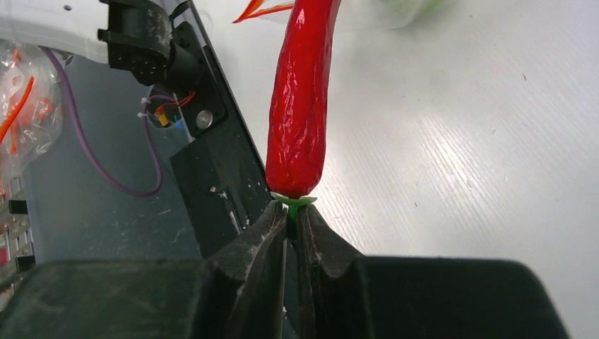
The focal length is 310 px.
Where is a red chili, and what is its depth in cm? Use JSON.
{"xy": [299, 106], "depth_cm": 12.8}
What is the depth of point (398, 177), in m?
0.343
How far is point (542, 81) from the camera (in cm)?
30.1
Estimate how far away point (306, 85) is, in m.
0.129
